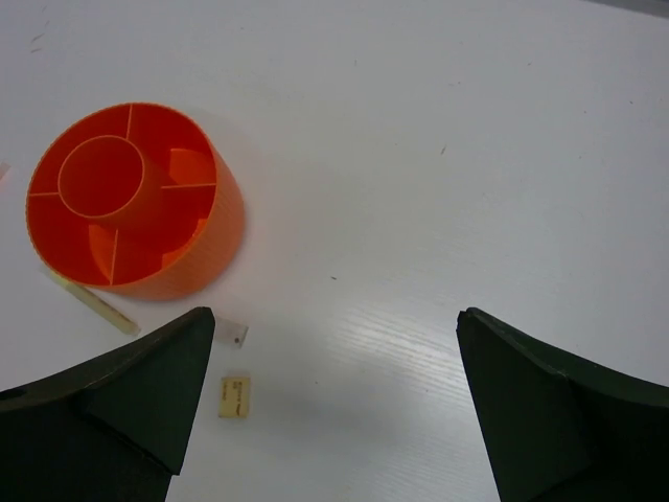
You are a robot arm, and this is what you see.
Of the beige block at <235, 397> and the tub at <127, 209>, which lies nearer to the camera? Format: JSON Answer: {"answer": "tub"}
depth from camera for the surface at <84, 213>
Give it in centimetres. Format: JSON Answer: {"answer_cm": 28.1}
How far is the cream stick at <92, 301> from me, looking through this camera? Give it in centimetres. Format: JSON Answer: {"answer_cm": 37.6}
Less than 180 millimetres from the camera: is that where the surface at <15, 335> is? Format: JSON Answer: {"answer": false}
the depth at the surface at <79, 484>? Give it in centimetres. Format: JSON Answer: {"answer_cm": 7.2}
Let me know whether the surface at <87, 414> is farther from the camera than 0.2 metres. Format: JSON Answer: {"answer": false}
